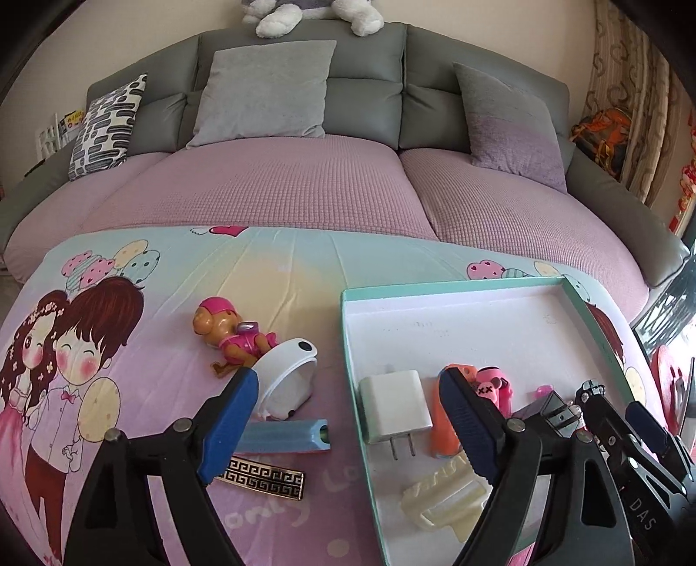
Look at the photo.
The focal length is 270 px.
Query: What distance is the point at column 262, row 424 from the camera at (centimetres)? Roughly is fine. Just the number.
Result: 14
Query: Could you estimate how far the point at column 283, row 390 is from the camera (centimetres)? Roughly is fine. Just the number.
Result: 18
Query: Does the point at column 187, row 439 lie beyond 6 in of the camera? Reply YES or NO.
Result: NO
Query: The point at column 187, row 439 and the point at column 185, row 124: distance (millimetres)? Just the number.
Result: 1064
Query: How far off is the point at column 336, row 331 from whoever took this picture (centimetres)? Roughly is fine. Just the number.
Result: 23
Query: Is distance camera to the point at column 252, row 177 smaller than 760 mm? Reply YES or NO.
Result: YES
